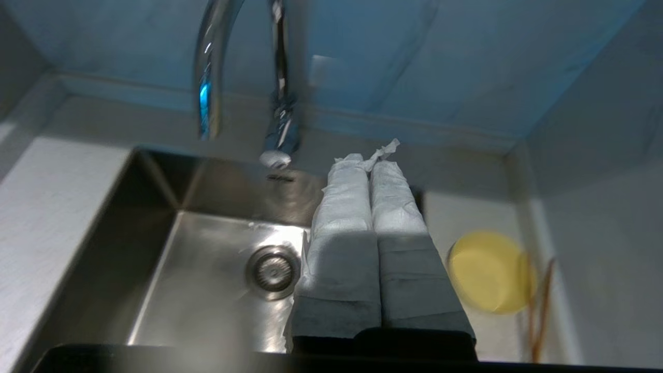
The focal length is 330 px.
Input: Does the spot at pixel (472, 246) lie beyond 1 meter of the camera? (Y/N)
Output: N
